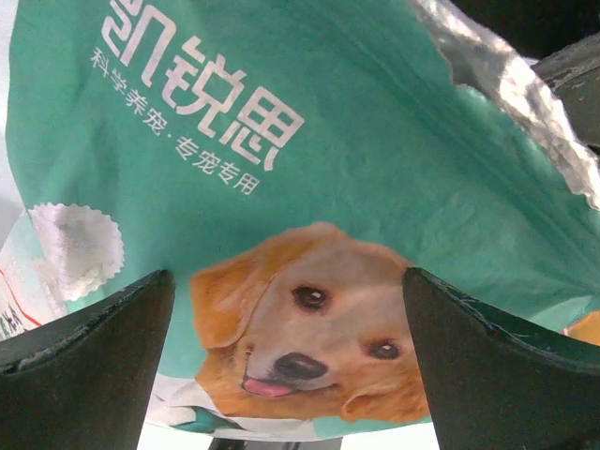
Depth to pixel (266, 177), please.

0.124 metres

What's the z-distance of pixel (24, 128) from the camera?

0.134 metres

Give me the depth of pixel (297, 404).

0.174 metres

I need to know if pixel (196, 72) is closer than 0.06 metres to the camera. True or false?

False

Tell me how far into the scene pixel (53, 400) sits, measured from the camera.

0.074 metres

